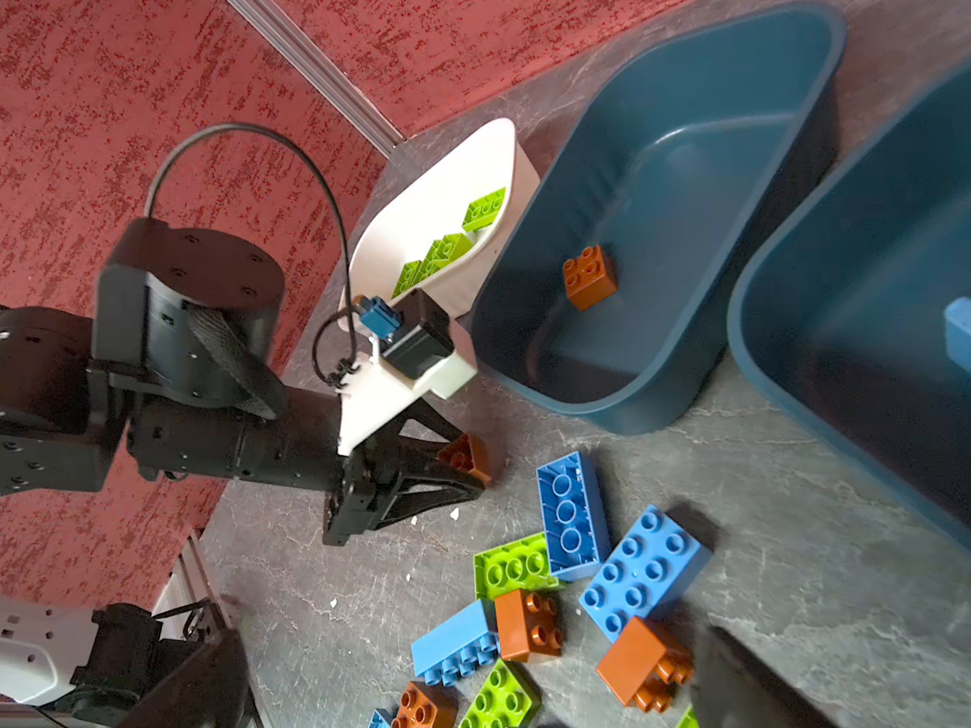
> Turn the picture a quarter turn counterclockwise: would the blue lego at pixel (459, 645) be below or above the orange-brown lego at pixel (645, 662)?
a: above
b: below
b
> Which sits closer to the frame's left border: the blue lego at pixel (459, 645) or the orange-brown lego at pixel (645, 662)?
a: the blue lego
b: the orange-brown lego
a
